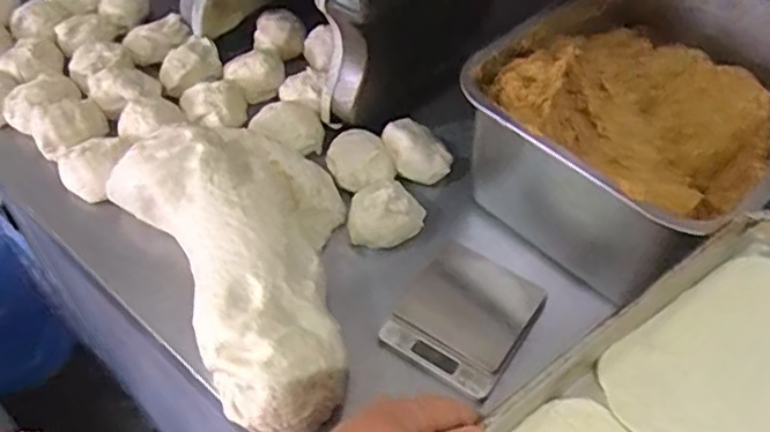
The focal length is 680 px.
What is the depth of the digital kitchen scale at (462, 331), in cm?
59.1
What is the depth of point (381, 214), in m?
0.635
